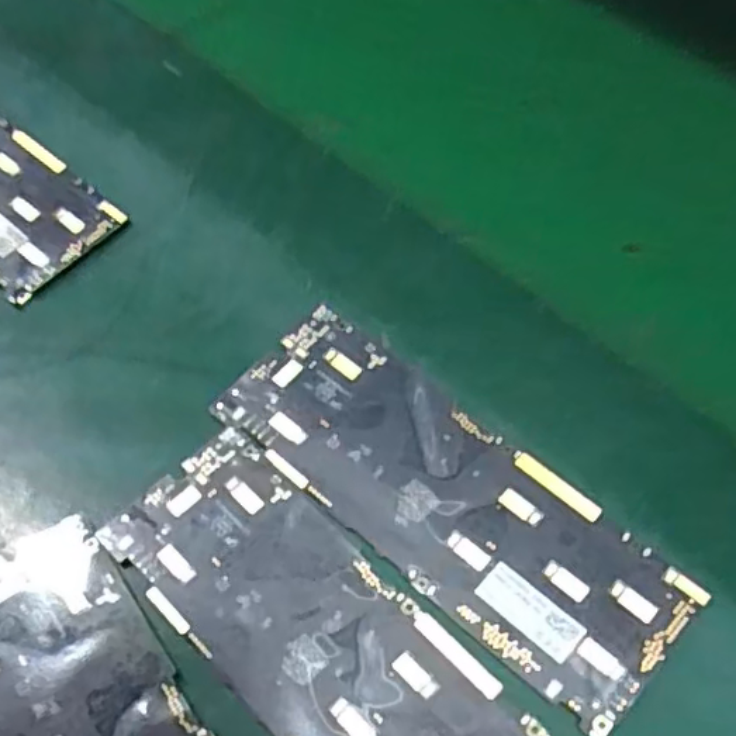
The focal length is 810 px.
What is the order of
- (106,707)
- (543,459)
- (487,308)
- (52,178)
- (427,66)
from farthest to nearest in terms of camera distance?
1. (427,66)
2. (52,178)
3. (487,308)
4. (543,459)
5. (106,707)

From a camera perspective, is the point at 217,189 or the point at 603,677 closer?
the point at 603,677

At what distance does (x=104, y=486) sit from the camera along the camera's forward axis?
0.667ft

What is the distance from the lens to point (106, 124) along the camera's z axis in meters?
0.269

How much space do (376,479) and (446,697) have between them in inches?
2.22

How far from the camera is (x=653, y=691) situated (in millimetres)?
177

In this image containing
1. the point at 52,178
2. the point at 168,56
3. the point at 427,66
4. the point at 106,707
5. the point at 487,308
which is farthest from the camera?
the point at 427,66

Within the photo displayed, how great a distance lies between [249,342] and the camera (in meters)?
0.226

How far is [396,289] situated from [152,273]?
7.3 cm

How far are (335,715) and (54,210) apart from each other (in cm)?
17.4

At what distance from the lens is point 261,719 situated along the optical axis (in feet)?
0.570

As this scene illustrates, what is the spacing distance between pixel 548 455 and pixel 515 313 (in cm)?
4.5

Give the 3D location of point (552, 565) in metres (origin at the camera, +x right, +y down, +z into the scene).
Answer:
(0.044, 0.047, 0.192)

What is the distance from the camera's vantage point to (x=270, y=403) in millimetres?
217

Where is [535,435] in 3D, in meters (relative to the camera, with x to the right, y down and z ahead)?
(0.043, 0.018, 0.211)

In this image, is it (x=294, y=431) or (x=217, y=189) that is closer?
(x=294, y=431)

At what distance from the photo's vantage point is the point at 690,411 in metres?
0.213

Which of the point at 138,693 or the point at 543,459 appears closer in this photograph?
the point at 138,693

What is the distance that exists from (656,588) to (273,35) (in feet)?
1.192

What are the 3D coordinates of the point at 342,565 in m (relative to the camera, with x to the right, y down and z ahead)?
(-0.006, 0.048, 0.193)

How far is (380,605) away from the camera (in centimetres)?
18.7

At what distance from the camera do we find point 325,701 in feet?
0.576

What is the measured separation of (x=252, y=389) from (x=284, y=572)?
0.053 m
